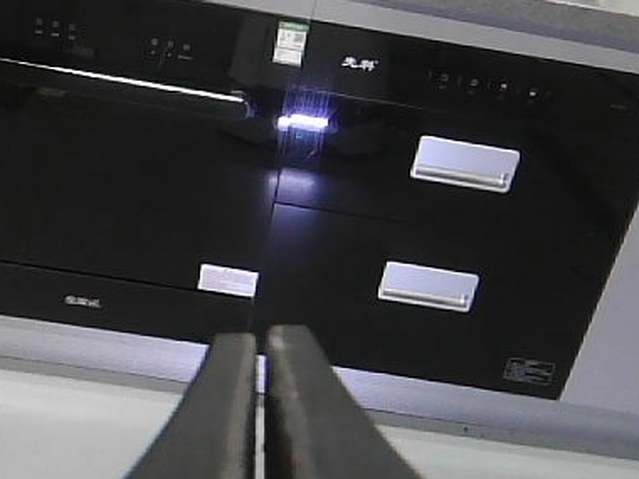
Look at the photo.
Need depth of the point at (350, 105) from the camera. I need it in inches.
Roughly 51.0 inches

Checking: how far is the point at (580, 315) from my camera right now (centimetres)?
Roughly 151.0 centimetres

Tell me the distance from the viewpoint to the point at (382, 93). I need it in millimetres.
Roughly 1291 millimetres

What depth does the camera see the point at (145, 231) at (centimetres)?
Roughly 137.9 centimetres

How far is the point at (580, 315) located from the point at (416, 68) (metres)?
Roughly 0.546 metres

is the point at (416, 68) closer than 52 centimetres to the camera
No

